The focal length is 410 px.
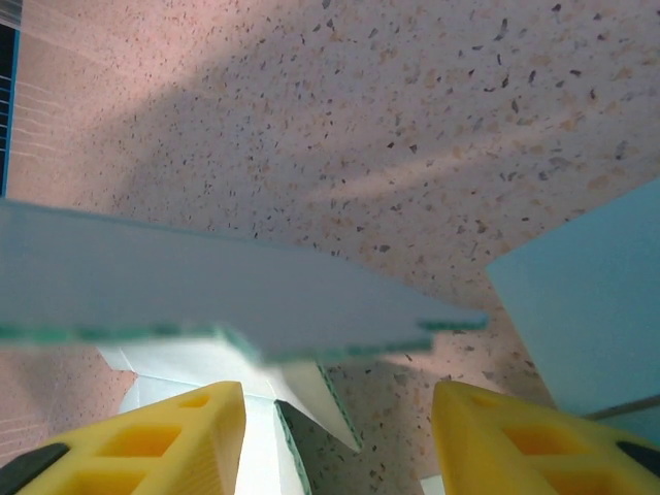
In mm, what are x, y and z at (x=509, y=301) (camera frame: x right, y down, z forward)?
(39, 11, 88)

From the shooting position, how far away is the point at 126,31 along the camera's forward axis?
0.934ft

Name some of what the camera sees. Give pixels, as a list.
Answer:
- paper box [206, 289]

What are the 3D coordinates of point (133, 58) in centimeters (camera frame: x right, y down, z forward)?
(-13.5, -13.2, 27.3)

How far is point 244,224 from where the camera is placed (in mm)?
175

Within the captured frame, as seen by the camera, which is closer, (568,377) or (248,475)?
(568,377)

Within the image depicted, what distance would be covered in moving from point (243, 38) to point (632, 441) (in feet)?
0.65

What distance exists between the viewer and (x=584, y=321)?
8.0 cm

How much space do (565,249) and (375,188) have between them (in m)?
0.06

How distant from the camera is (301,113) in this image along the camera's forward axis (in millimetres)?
155

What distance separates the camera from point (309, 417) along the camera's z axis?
5.44 inches

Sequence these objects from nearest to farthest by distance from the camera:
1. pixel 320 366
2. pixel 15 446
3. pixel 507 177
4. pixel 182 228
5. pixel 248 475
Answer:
pixel 507 177 → pixel 320 366 → pixel 248 475 → pixel 182 228 → pixel 15 446

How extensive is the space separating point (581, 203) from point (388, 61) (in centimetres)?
7.4

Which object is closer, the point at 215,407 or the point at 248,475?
the point at 215,407

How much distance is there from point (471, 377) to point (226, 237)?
0.12 meters

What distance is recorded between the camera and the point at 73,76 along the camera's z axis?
365 millimetres

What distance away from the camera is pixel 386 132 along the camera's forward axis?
0.418 feet

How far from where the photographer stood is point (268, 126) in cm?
16.8
